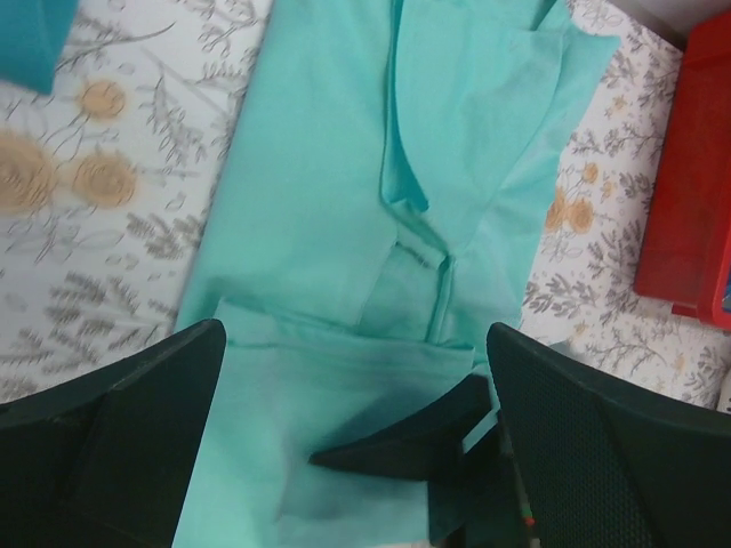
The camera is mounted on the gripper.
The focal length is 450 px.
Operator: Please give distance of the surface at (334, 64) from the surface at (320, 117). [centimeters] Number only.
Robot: 3.2
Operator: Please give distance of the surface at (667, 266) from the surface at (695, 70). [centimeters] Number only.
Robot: 18.2
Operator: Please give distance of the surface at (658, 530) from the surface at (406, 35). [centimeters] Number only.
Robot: 28.0
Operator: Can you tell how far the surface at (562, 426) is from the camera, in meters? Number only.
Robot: 0.094
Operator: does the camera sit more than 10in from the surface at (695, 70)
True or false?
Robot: True
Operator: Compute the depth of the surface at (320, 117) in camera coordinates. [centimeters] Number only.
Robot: 26.3
